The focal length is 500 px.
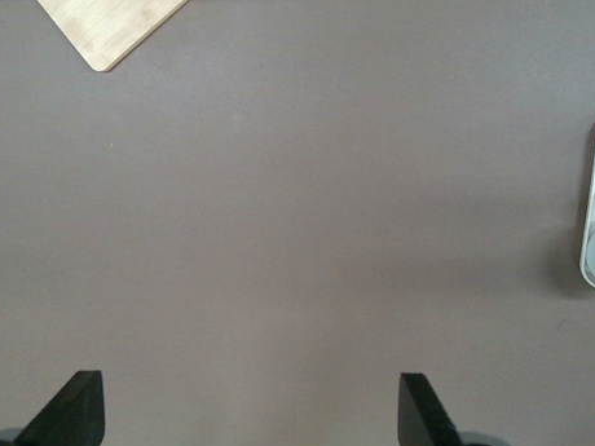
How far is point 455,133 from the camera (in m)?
0.618

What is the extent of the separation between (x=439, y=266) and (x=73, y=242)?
0.483 m

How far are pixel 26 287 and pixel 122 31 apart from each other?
36.8 cm

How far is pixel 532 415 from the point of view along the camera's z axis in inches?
26.92

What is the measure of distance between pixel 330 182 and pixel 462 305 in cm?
23.5

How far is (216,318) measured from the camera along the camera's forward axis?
2.212 feet

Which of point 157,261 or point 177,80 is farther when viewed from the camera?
point 157,261

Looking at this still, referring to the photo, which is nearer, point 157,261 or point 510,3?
point 510,3

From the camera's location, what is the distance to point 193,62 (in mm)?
612

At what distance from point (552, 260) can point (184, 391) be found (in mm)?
519

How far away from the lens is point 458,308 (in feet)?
2.163

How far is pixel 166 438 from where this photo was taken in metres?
0.711

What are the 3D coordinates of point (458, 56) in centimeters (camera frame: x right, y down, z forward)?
(19.3, -20.0, 60.0)

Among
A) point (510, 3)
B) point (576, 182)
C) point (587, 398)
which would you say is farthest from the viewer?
point (587, 398)

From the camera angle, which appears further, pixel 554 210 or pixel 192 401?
pixel 192 401

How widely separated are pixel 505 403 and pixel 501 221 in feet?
0.818

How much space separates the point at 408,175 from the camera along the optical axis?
0.629 metres

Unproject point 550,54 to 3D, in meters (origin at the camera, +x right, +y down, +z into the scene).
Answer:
(0.300, -0.200, 0.596)

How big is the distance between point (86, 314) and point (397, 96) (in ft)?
1.652

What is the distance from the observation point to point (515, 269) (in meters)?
0.648

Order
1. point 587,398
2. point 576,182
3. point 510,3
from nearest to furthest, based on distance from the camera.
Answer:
point 510,3 < point 576,182 < point 587,398

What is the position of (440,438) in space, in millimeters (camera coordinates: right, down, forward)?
(33, 50, 117)

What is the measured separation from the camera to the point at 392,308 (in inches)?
26.08
